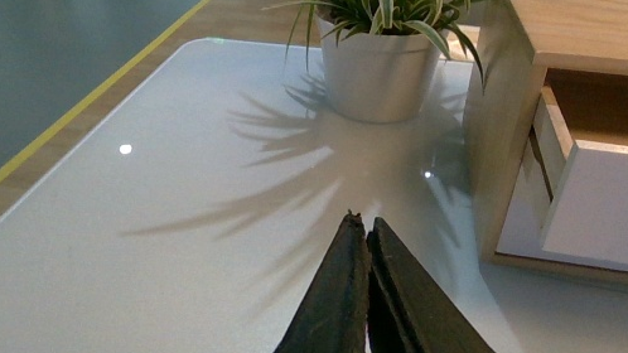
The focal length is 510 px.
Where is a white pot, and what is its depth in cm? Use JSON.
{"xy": [377, 76], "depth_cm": 62.5}
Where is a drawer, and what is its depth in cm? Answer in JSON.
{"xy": [624, 151], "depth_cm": 27.0}
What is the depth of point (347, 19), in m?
0.616
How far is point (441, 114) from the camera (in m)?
0.704
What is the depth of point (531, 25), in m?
0.397
